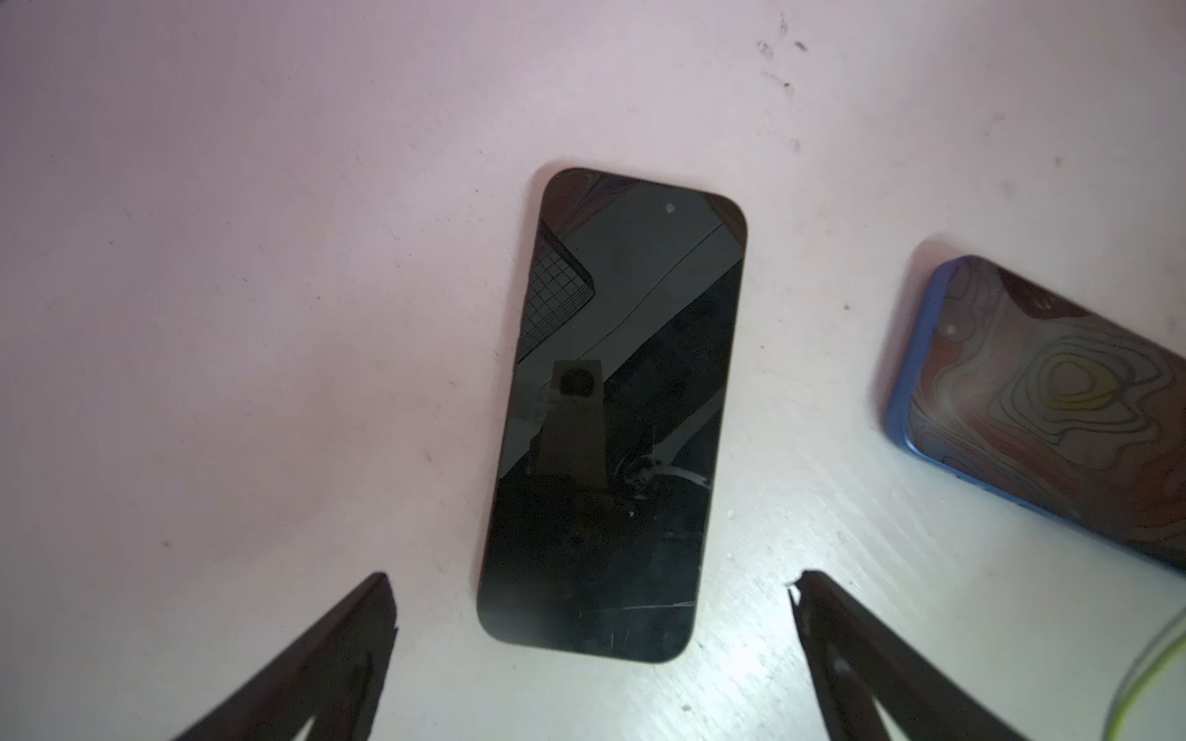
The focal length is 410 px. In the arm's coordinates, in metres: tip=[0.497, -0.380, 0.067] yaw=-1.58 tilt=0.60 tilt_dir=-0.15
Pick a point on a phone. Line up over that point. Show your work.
Phone: at (607, 467)
Where the gripper would land: (583, 543)
Gap right in the picture ≈ 0.009 m
Gap up in the picture ≈ 0.023 m
Picture right, in the arm's axes = (cos(yaw), sin(yaw)) = (cos(-1.58), sin(-1.58)) = (-0.009, -1.000)
Picture up, in the arm's axes = (-sin(yaw), cos(yaw)) = (1.000, -0.009)
Move = gap right * picture right + gap up * picture up = 0.009 * (-0.009, -1.000) + 0.023 * (1.000, -0.009) = (0.023, -0.009) m
Goal = tip + move = (0.497, -0.380) + (0.023, -0.009) = (0.520, -0.389) m
Length of the move = sqrt(0.023^2 + (-0.009)^2) = 0.025 m
Lined up before the move (within 0.02 m)? 0.025 >= 0.02, so no
